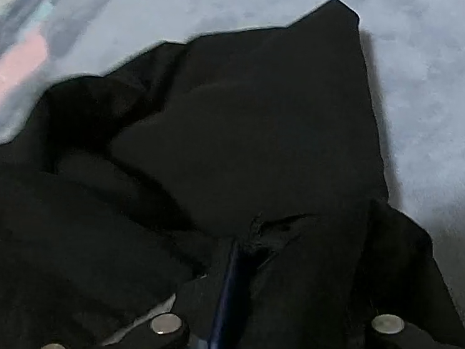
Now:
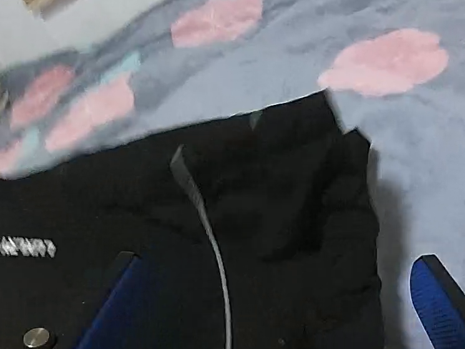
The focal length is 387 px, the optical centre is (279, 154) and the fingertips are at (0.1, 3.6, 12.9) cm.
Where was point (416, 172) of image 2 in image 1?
[432, 52]
